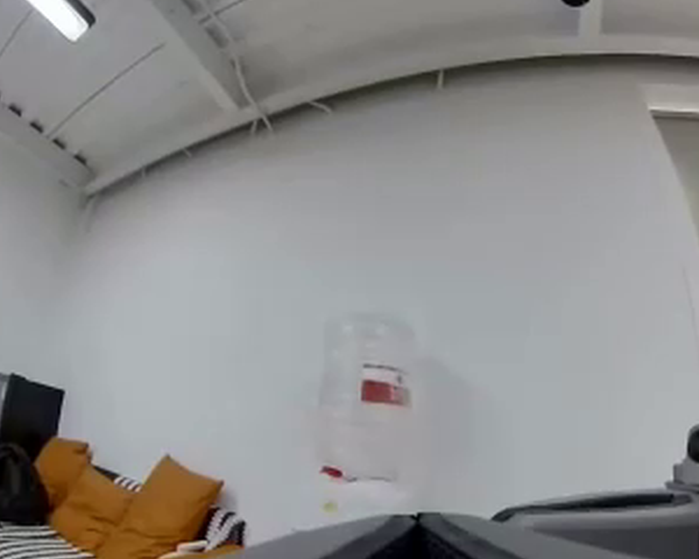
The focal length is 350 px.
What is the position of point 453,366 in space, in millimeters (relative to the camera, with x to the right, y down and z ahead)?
(343, 290, 1107)

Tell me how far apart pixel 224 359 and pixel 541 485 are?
1367 mm

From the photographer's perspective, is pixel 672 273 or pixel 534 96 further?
pixel 534 96

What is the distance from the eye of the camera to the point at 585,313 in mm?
990

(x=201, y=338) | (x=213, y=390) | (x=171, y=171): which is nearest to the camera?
(x=213, y=390)

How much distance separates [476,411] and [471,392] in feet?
0.208

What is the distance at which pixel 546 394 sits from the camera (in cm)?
93.4

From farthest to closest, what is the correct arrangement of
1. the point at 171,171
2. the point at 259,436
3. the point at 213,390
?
the point at 171,171, the point at 213,390, the point at 259,436

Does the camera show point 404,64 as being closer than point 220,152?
Yes

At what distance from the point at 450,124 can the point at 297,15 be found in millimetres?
1056

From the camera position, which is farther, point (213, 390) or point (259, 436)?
point (213, 390)

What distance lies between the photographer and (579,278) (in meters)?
1.052

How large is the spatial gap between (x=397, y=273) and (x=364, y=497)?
83.9cm

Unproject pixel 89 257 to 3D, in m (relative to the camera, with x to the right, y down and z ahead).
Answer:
(-2.190, -0.240, 2.746)

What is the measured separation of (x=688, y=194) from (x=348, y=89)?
1.831m

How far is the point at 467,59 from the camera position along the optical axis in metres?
1.670

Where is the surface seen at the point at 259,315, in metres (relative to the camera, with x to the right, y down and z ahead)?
(-0.402, 0.156, 1.575)

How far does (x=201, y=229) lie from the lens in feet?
6.857

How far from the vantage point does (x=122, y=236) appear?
8.452 feet

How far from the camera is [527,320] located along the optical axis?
106.6 centimetres

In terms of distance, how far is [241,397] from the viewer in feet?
4.678

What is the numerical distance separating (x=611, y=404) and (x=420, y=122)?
153.9 cm

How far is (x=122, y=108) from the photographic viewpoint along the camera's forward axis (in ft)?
8.050
